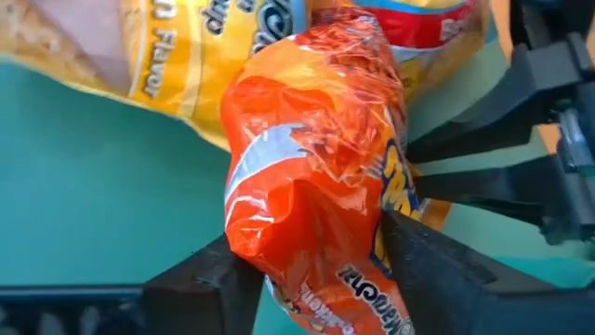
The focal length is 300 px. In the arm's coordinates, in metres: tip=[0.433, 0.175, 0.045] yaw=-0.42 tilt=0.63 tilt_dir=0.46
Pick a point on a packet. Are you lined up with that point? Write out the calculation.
Packet: at (312, 103)
Where the gripper would land if it went straight down: (327, 223)
Offset right in the image ≈ -0.018 m
Offset up in the image ≈ 0.035 m
Image right, in the arm's axes = (cos(yaw), sin(yaw)) = (cos(-0.42), sin(-0.42)) = (0.913, -0.408)
Image up, in the arm's axes = (-sin(yaw), cos(yaw)) = (0.408, 0.913)
Move = offset right * image right + offset up * image up = -0.018 * (0.913, -0.408) + 0.035 * (0.408, 0.913) = (-0.002, 0.039) m
New position = tip + move = (0.433, 0.175) + (-0.002, 0.039) = (0.431, 0.214) m
Length of the move = sqrt((-0.002)^2 + 0.039^2) = 0.039 m
Lined up (within 0.02 m)? 0.039 >= 0.02, so no
